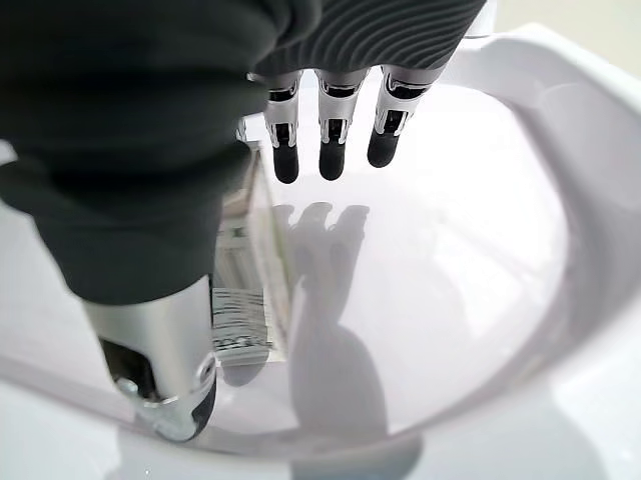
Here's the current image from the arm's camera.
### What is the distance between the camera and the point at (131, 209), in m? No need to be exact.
0.05 meters

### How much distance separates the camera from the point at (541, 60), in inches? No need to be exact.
9 inches

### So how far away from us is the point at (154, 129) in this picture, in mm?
51 millimeters

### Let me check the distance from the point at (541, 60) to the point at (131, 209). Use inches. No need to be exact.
12 inches

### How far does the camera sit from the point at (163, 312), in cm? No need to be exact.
7 centimeters

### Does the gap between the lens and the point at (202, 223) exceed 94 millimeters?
Nope

